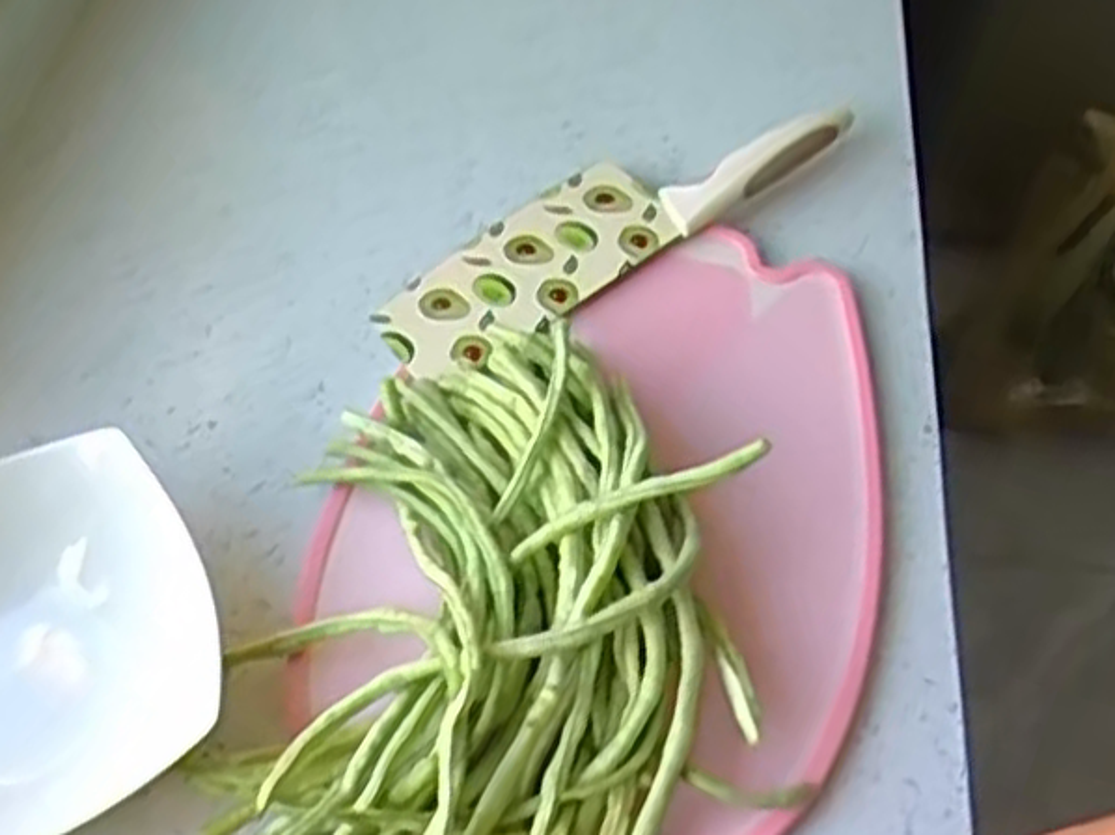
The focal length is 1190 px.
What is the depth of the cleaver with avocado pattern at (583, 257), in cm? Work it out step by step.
Edge pixels: (412, 374), (842, 110)
Actual span ≈ 27.4 cm
Span in the image = √((842 − 412)² + (374 − 110)²) = 505 px
Distance = focal length × actual span ÷ span in the image = 1190 × 27.4 ÷ 505 = 64.6 cm
